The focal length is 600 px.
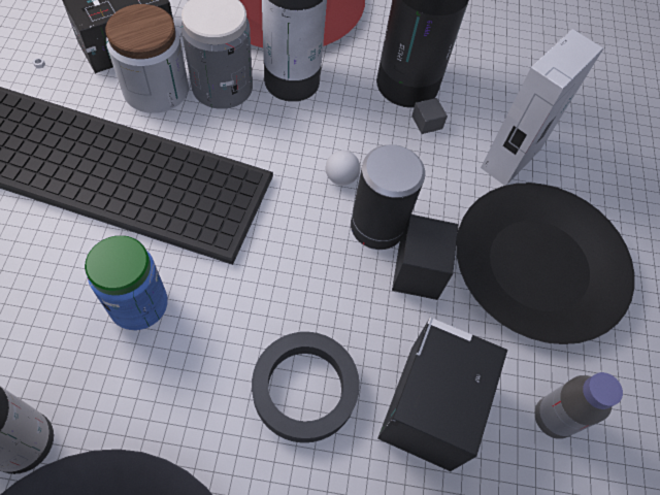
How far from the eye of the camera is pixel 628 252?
0.714 meters

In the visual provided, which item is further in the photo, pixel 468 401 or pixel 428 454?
pixel 428 454

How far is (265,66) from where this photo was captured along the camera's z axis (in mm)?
785

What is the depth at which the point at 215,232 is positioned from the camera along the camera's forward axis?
2.260ft

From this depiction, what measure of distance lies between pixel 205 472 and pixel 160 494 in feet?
0.149

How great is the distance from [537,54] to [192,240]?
57.5 cm

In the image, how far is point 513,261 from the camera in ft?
2.347

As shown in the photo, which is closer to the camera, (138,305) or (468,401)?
(468,401)

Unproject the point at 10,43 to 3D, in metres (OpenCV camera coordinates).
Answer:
(-0.433, -0.276, 0.821)

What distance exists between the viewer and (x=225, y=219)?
701mm

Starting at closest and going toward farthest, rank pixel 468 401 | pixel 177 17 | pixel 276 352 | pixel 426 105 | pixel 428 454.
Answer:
pixel 468 401
pixel 428 454
pixel 276 352
pixel 426 105
pixel 177 17

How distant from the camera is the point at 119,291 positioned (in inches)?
21.95

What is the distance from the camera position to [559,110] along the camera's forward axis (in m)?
0.697

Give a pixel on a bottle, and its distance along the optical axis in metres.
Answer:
(578,404), 0.554 metres

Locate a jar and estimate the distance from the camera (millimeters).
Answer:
(147, 58), 700 millimeters

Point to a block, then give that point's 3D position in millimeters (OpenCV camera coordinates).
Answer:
(429, 116), at (128, -170, 780)

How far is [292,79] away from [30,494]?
21.31 inches

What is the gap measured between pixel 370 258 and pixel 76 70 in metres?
0.470

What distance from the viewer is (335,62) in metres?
0.850

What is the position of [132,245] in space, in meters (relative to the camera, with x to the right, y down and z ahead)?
(-0.188, -0.001, 0.575)
